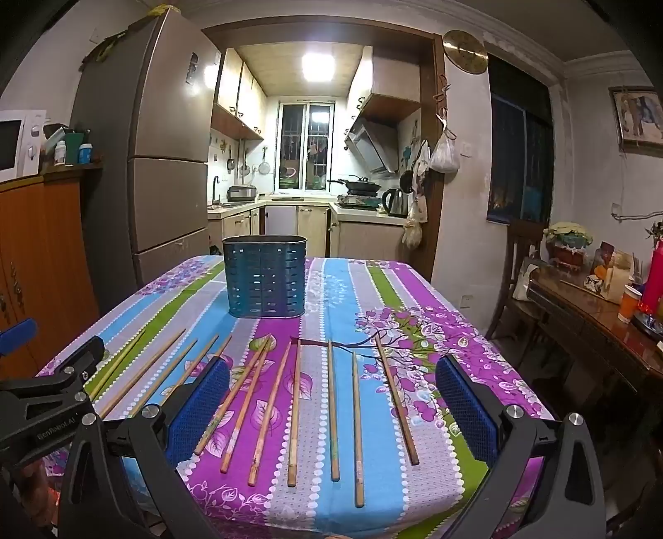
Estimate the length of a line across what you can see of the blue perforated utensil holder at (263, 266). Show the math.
True size ≈ 14.3 cm
Opposite edges: (226, 276), (304, 276)
Size in the image = 304 - 226 = 78 px
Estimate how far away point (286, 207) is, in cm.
297.0
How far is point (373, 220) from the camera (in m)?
1.652
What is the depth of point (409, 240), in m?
1.508
